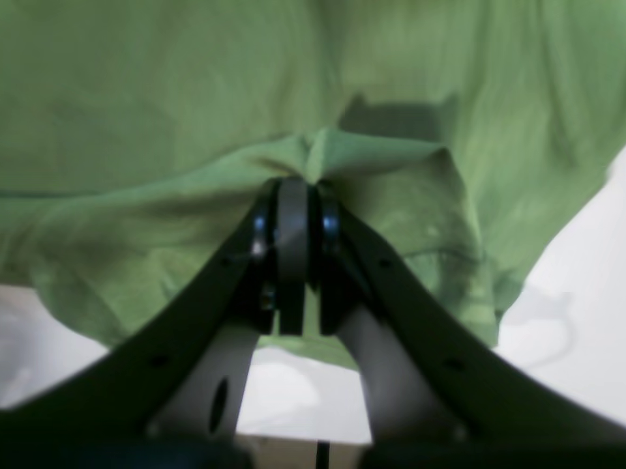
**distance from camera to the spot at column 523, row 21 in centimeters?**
12.2 cm

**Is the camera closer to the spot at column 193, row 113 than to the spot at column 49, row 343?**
yes

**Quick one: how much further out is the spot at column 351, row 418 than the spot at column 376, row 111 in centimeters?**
8.4 cm

